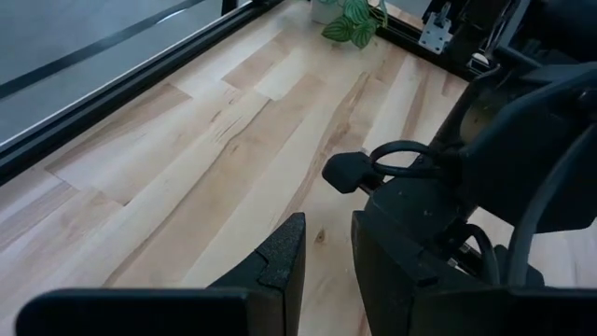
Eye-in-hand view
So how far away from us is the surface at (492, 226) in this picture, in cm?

39.2

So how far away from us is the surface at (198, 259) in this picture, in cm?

27.3

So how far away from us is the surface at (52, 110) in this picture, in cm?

129.4

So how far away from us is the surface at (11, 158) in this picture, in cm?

27.0

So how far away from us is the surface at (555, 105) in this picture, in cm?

12.9

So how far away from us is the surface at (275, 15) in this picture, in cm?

56.3

